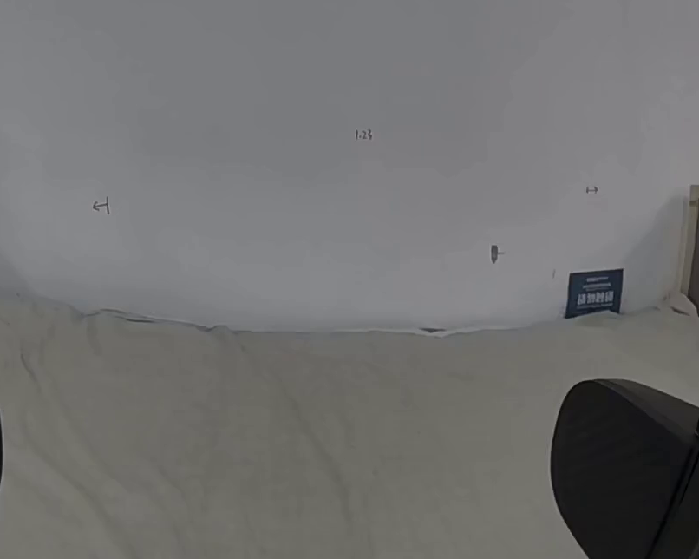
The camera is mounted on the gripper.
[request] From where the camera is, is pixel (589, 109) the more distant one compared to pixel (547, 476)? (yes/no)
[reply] Yes.
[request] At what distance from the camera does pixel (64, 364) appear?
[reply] Around 81.6 cm.
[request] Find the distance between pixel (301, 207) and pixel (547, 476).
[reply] Around 78.3 cm.
